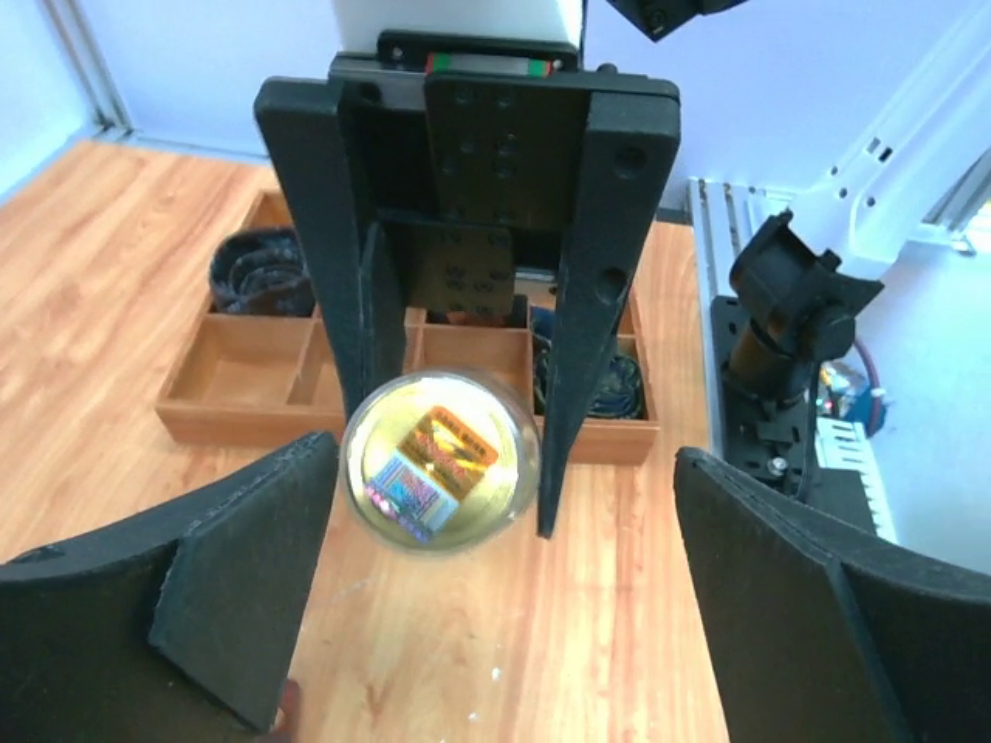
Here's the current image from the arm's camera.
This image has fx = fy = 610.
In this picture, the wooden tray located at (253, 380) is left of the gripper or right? The wooden tray located at (253, 380) lies to the gripper's left.
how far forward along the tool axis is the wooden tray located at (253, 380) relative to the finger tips In the gripper's forward direction, the gap from the tips to the wooden tray located at (253, 380) measures 221 millimeters.
